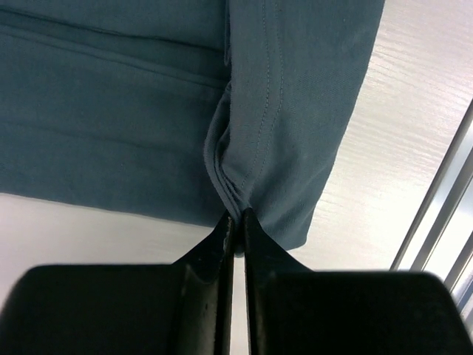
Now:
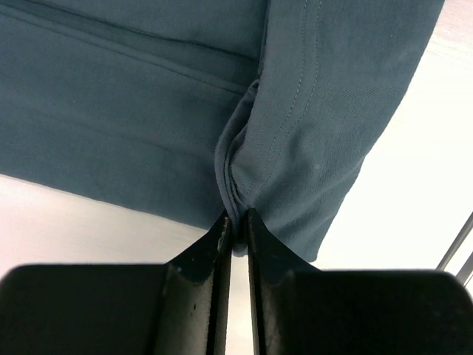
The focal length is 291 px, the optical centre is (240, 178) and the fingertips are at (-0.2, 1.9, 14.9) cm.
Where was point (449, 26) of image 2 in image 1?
[386, 29]
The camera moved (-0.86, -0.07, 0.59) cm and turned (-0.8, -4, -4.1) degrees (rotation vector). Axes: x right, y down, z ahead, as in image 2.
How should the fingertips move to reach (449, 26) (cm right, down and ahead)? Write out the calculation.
Same point in image 1: (386, 29)
Lens distortion: small
Corrected for the turn = (386, 29) rotated by (0.8, 4, 4.1) degrees = (425, 30)
Parallax in x = 425 - 449 = -24 px
Pixels from centre = 425 - 240 = 185 px
Depth = (focal length * move right - pixels from centre * move ahead) / parallax = (291 * (-0.86) - 185 * 0.59) / (-24) = (-250.26 - 109.15) / (-24) = -359.41 / (-24) = 15.0 cm
Right of the camera = (x - centre x) * depth / focal length = (449 - 240) * 15.0 / 291 = 10.8 cm
Down from the camera = (y - centre y) * depth / focal length = (26 - 178) * 15.0 / 291 = -7.8 cm
From the fingertips = (right, down, depth) - fingertips = (10.8, -7.8, 15.0) - (-0.2, 1.9, 14.9) = (11.0, -9.7, 0.1) cm
Would the fingertips close on that exact spot? no
